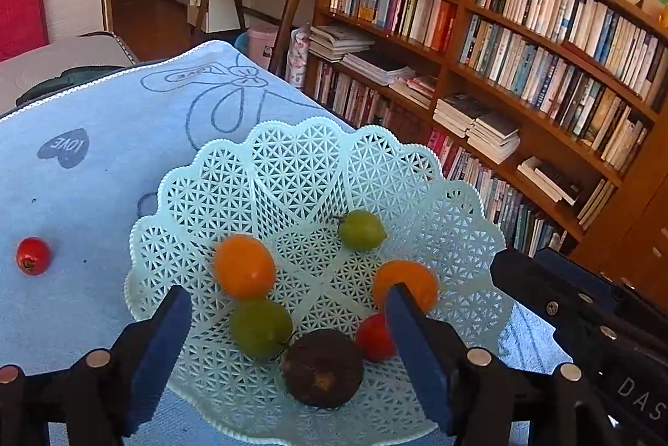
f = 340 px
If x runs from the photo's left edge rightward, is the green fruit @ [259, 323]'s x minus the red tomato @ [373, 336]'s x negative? yes
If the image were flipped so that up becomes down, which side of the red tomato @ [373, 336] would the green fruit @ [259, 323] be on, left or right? left
